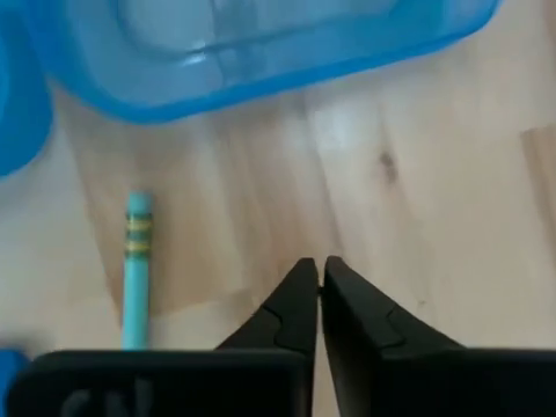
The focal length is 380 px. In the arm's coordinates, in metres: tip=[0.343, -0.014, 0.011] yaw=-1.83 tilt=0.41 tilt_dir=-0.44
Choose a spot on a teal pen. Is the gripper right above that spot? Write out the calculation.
Teal pen: pixel (137, 266)
Going straight down, the gripper lands at: (309, 266)
Error right in the picture ≈ -0.055 m
Error up in the picture ≈ 0.001 m
Picture right, in the arm's axes = (cos(yaw), sin(yaw)) = (cos(-1.83), sin(-1.83)) = (-0.256, -0.967)
Picture up, in the arm's axes = (-sin(yaw), cos(yaw)) = (0.967, -0.256)
Move = error right × picture right + error up × picture up = -0.055 × (-0.256, -0.967) + 0.001 × (0.967, -0.256) = (0.015, 0.053) m
Target = tip + move = (0.343, -0.014) + (0.015, 0.053) = (0.358, 0.039) m
Distance to move = √(0.015² + 0.053²) = 0.055 m
Lined up (within 0.02 m)? 0.055 ≥ 0.02, so no
